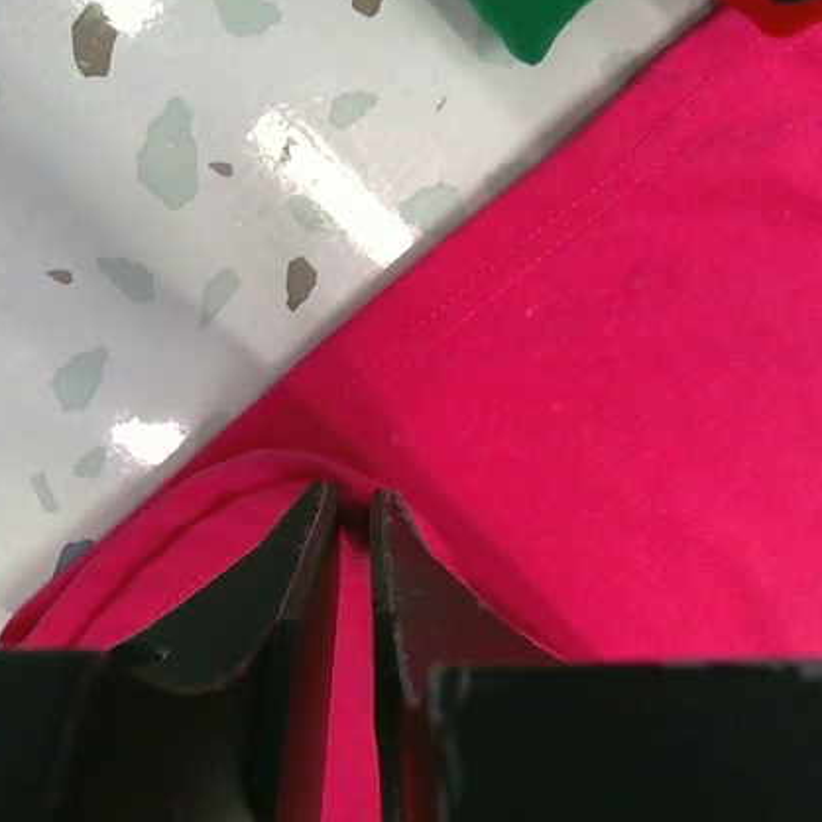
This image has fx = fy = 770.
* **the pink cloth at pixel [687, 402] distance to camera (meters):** 0.22
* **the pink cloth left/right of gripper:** right
